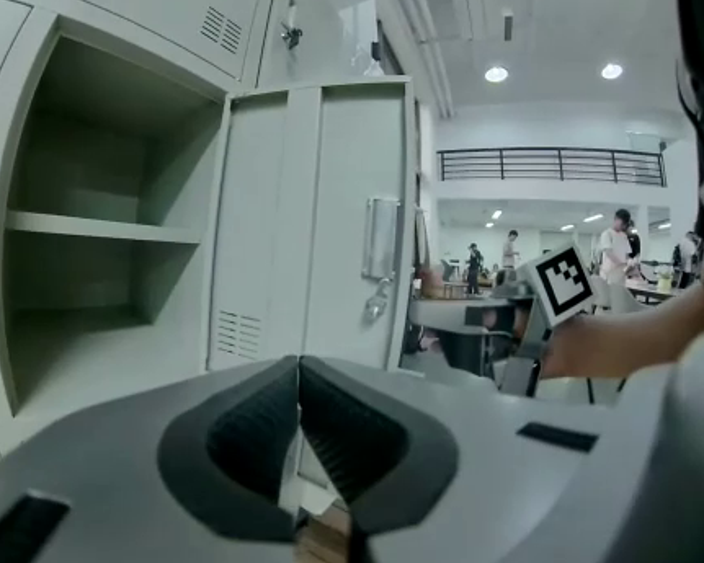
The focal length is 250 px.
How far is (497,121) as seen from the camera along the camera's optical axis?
4.436 metres

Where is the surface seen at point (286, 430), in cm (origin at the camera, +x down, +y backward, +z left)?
(6.4, -9.8, 2.5)

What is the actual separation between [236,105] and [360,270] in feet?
0.981

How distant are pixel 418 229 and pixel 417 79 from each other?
12.692ft

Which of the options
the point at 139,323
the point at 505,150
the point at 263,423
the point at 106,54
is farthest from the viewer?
the point at 505,150

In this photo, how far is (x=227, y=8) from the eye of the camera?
0.204 m

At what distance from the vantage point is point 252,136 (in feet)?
0.935

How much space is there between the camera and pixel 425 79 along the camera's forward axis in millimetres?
4045

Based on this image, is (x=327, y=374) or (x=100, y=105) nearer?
(x=327, y=374)

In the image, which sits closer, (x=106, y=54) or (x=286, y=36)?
(x=106, y=54)

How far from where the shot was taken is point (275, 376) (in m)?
0.097

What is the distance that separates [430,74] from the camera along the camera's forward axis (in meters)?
3.955

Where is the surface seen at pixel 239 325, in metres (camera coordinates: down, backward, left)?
(0.066, -0.322, 0.153)

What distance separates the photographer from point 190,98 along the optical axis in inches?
10.10

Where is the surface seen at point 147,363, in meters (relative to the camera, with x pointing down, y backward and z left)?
(0.149, -0.313, 0.317)

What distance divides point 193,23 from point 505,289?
0.512m

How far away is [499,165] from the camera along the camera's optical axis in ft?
15.416

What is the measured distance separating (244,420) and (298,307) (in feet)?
0.743

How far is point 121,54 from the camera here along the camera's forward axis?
0.410 feet

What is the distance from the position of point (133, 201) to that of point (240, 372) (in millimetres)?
649

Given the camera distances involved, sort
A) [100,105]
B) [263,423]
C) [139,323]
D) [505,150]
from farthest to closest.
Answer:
[505,150]
[139,323]
[100,105]
[263,423]

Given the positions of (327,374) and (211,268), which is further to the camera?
(211,268)

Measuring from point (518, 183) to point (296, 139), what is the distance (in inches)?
224.13
